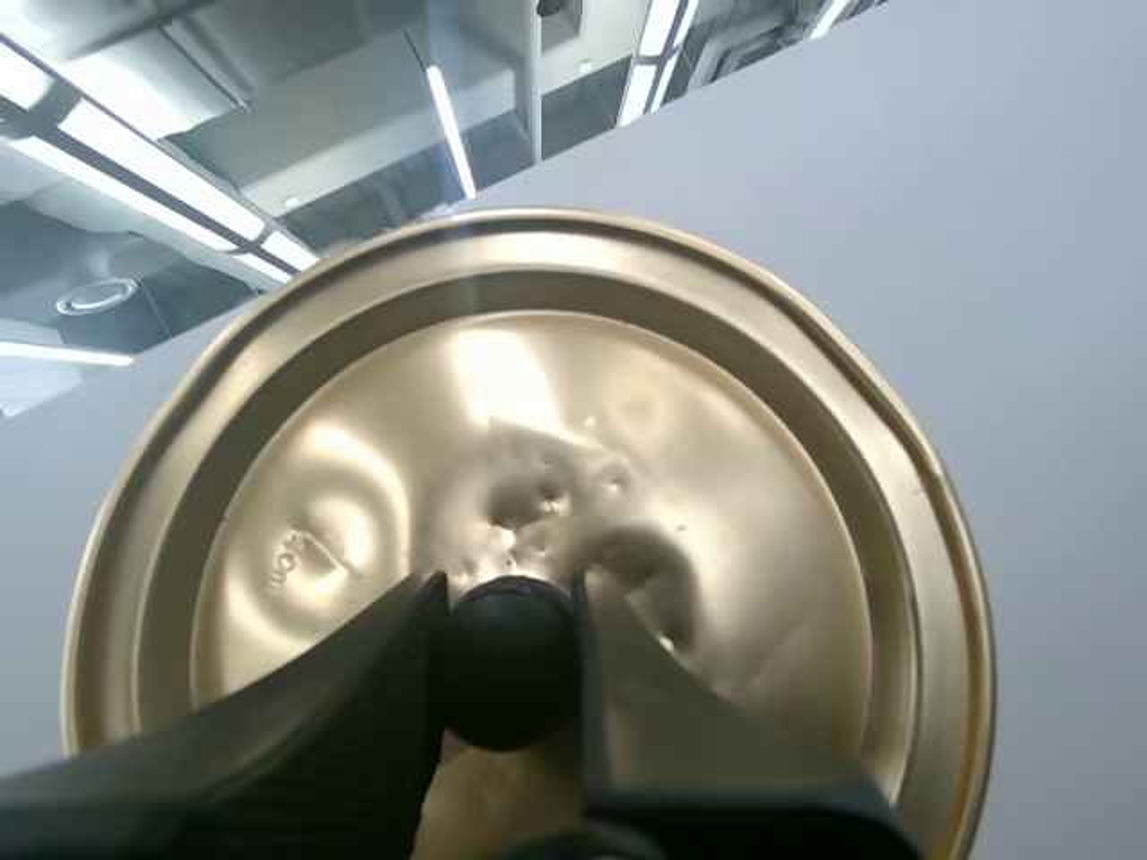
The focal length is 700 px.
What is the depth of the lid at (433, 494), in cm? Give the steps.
Actual size: about 16.2 cm
Opposite edges: (133, 458), (975, 560)
Apparent size = sqrt((975 - 133)^2 + (560 - 458)^2) = 848 px
Distance from the camera = focal length * actual size / apparent size = 700 * 16.2 / 848 = 13.4 cm
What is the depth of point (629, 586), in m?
0.13
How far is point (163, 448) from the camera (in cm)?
13.6
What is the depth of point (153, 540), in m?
0.13
